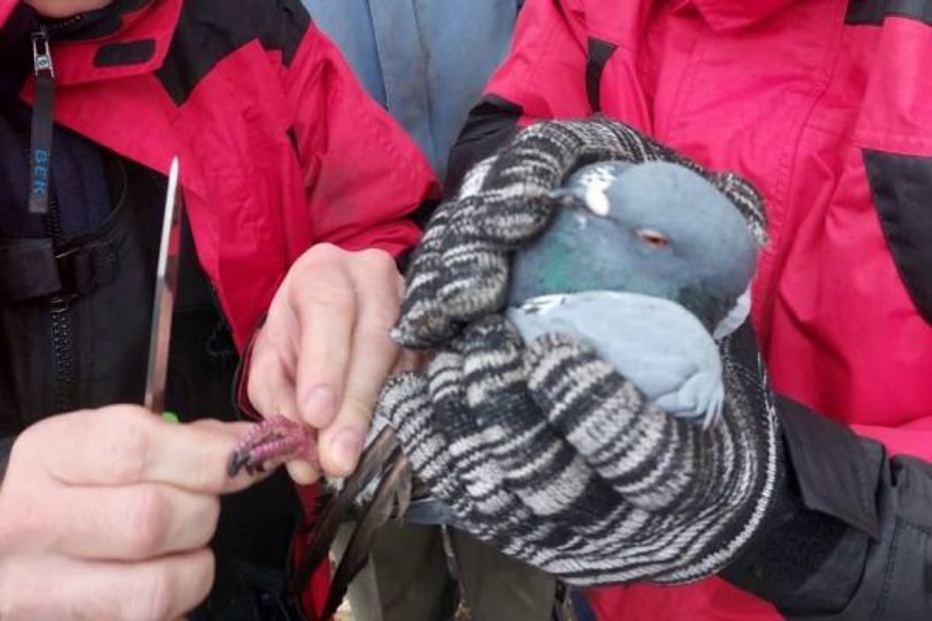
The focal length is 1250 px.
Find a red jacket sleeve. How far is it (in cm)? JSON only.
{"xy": [351, 154], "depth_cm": 83.8}
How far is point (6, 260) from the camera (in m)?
0.686
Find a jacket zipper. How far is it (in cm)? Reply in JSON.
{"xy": [52, 216], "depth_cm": 71.2}
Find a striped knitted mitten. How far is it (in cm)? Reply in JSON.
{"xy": [570, 404], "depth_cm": 51.8}
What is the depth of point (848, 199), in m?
0.665
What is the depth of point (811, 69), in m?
0.719
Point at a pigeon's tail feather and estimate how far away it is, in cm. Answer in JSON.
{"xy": [345, 505], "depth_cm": 61.8}
